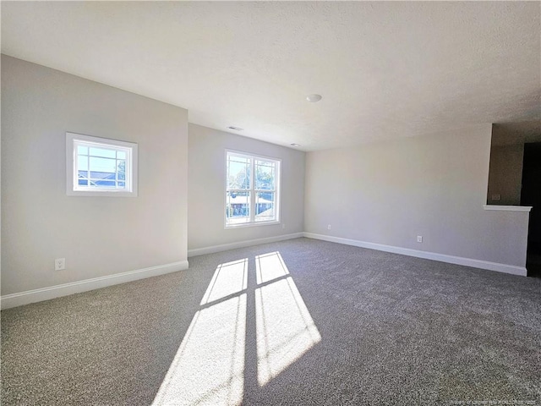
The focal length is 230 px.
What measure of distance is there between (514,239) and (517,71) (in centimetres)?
286

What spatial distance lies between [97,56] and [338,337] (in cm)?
343

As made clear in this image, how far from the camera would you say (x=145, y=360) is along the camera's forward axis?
5.35 feet

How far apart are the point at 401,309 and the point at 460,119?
3220mm

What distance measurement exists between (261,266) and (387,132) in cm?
351

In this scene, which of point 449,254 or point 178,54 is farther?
point 449,254

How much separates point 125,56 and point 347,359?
3.28 meters

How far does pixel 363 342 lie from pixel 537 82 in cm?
330

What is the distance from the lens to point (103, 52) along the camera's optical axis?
7.17 feet

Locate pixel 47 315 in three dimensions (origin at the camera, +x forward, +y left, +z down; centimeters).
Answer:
(221, 213, 107)

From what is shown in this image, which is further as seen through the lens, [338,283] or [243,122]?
[243,122]

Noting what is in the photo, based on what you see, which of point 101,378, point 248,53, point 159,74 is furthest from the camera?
point 159,74

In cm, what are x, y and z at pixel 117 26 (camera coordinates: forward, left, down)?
(184, 122, -141)

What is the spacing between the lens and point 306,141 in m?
5.44

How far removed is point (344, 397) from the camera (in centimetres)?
136

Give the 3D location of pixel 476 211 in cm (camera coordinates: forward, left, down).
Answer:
(410, -365, 14)

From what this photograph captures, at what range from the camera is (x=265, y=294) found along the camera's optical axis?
275cm

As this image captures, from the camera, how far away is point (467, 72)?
2.31 meters

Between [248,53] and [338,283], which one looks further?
[338,283]

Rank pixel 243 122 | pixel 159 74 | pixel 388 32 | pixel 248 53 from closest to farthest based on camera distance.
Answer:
pixel 388 32
pixel 248 53
pixel 159 74
pixel 243 122

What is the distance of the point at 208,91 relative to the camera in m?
2.94

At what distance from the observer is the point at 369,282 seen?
3.21 metres

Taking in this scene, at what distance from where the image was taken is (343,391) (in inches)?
55.1
